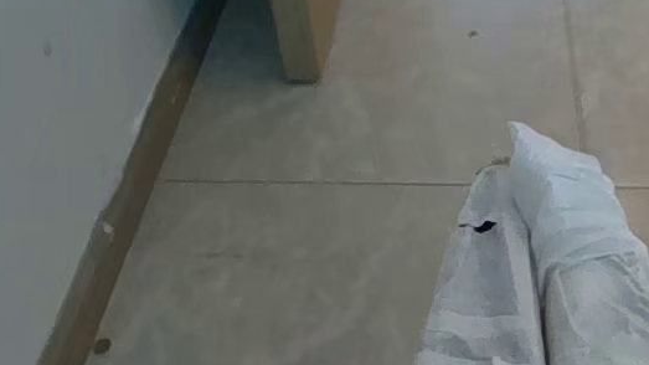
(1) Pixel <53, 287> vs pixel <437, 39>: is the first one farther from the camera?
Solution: no
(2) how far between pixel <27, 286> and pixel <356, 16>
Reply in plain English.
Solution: Straight line: 75.1 cm.
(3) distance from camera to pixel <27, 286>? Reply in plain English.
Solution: 88.2 cm.
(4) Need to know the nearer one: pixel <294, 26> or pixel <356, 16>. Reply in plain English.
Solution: I'd say pixel <294, 26>.
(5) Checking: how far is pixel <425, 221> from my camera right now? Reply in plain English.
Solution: Roughly 105.9 cm from the viewpoint.
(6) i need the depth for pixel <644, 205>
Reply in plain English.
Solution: Looks like 102.2 cm.
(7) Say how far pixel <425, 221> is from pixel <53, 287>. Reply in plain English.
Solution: I get 45.0 cm.
